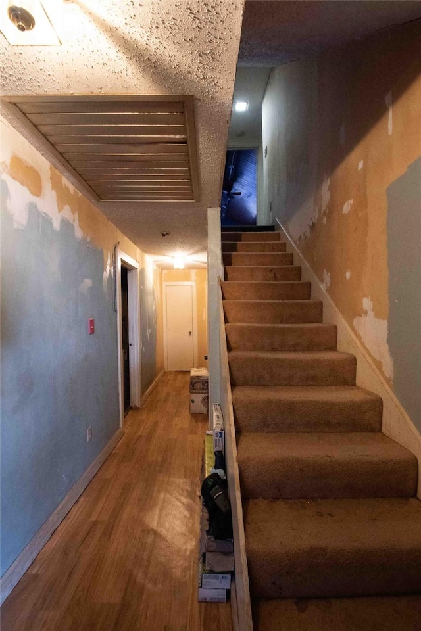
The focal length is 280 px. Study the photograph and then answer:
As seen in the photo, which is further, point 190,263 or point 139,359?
point 190,263

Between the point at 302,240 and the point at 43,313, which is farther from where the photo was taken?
the point at 302,240

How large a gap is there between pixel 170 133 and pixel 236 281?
1.45 metres

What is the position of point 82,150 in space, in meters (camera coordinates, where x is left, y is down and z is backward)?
(0.73, -0.94, -1.60)

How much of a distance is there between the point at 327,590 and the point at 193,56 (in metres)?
2.09

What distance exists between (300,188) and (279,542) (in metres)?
2.97

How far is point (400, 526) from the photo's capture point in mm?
1167

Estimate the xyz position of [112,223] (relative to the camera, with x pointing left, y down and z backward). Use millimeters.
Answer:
(1004, -937, -2869)

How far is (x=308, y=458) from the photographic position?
135 cm

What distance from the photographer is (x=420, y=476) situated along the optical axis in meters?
1.32

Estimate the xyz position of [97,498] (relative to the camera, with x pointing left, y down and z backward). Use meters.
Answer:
(0.82, 1.33, -2.04)

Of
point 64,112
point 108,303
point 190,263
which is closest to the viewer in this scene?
point 64,112

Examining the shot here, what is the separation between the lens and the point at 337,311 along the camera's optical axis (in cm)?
213

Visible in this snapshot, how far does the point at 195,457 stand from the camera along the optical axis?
2600mm

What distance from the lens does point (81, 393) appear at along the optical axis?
2.13 metres

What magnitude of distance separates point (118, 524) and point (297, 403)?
4.52ft

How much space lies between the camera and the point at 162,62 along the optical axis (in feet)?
3.40

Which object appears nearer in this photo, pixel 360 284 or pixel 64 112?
pixel 64 112

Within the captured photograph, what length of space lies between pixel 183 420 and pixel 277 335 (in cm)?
201

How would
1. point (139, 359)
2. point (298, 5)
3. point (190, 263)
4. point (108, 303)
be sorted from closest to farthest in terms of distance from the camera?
1. point (298, 5)
2. point (108, 303)
3. point (139, 359)
4. point (190, 263)

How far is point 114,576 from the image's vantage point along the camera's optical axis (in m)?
1.44

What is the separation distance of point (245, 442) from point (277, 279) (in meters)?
1.83

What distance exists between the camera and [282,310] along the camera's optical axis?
2.38m
